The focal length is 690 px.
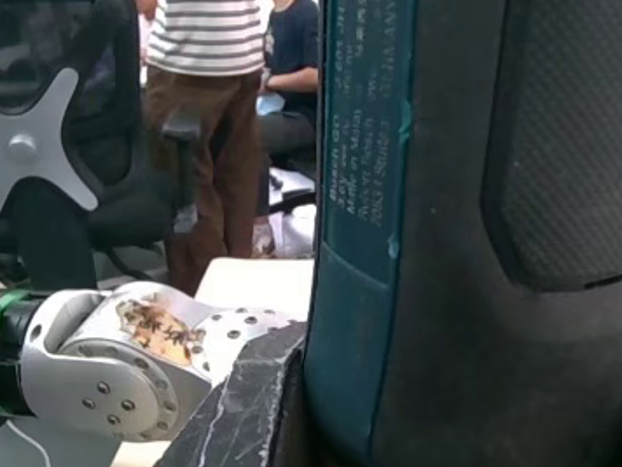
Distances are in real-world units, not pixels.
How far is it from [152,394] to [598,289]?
0.249 metres

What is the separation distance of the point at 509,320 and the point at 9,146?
146.8 centimetres

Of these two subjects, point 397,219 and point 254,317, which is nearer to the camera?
point 397,219

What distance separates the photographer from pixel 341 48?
0.064m

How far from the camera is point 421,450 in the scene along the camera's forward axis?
0.218 ft

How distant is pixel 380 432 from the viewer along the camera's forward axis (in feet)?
0.223

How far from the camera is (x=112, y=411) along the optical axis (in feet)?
0.961

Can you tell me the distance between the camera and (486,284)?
2.36 inches

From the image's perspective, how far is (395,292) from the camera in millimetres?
63

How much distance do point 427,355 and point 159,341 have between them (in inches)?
9.43

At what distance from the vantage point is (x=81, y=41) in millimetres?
1339

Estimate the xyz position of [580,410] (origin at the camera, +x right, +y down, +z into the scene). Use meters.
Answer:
(0.027, 0.018, 0.065)

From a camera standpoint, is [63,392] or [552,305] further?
[63,392]

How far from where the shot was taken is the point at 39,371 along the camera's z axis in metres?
0.295

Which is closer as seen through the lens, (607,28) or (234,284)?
(607,28)

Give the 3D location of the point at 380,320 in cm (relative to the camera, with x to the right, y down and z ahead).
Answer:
(0.7, 0.8, 6.5)

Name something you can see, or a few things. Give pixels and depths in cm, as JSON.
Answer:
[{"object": "office chair", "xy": [16, 111], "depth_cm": 137.4}]
